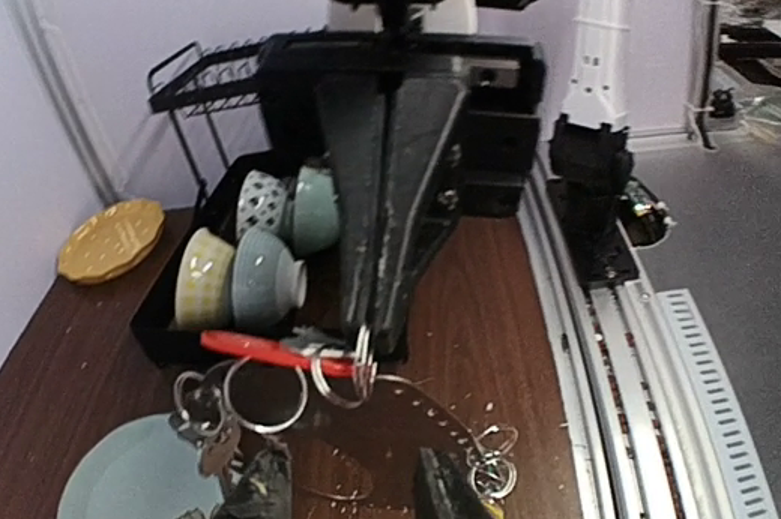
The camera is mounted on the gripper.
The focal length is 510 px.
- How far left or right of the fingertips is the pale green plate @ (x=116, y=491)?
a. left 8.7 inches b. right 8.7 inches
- a.
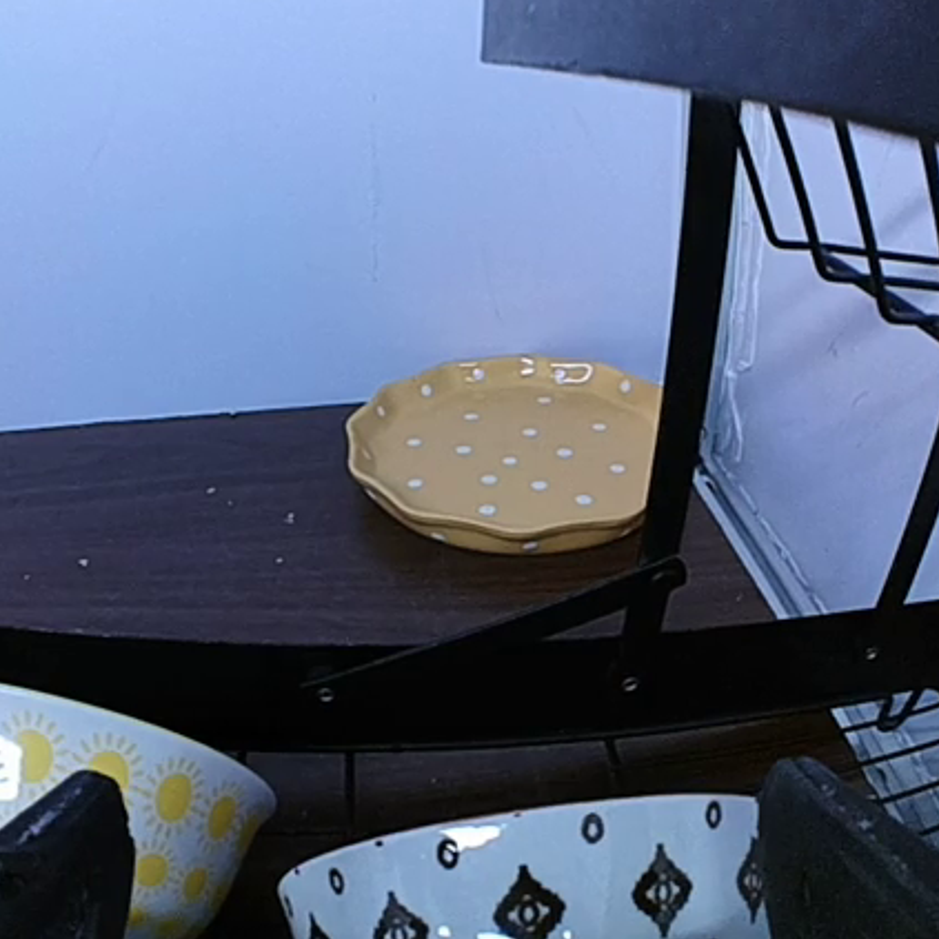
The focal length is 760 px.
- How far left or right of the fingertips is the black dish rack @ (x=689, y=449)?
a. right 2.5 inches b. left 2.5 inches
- a.
